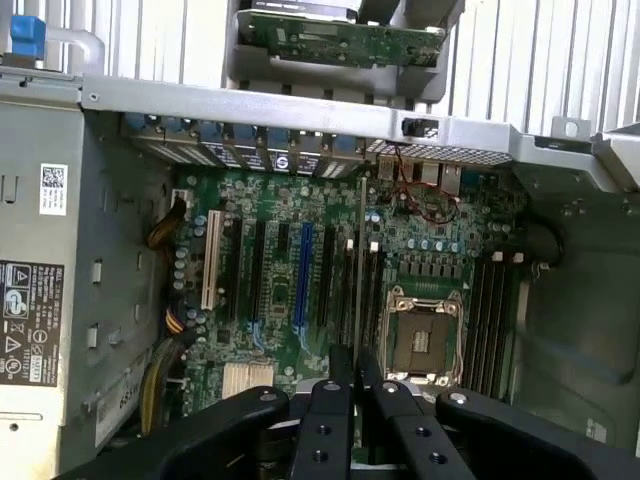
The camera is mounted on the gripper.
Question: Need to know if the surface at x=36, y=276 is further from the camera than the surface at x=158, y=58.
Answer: nope

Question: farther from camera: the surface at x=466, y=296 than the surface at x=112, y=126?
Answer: yep

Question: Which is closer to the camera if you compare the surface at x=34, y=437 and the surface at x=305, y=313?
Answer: surface at x=34, y=437

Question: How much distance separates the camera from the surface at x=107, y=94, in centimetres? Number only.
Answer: 20

